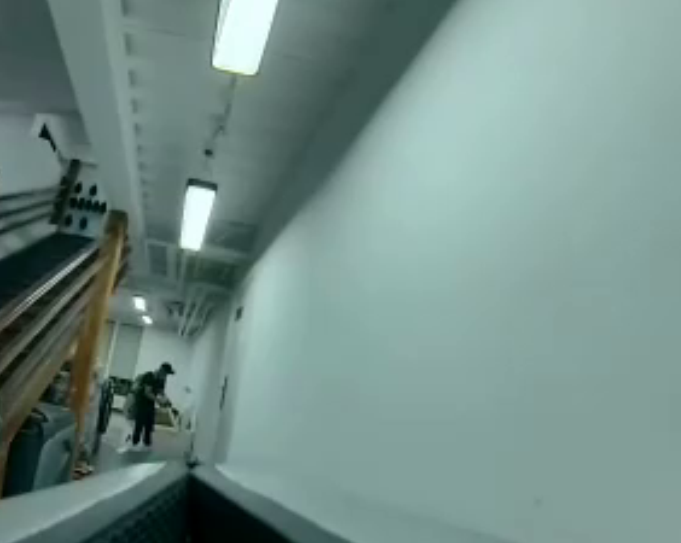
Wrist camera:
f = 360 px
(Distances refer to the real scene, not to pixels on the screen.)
Euclidean the spot at pixel 262,442–the spot at pixel 278,334	0.6 meters
the spot at pixel 18,401 distance to camera	1.3 meters
the spot at pixel 278,334 depth estimate	2.2 meters
the spot at pixel 515,394 depth from viewpoint	0.7 meters
viewer distance to the spot at pixel 327,20	1.4 meters
farther from camera (the spot at pixel 271,160 vs the spot at pixel 262,442)	The spot at pixel 271,160
the spot at pixel 237,264 depth (from camera)	3.6 meters
line length the spot at pixel 271,160 to the spot at pixel 515,394	2.1 meters
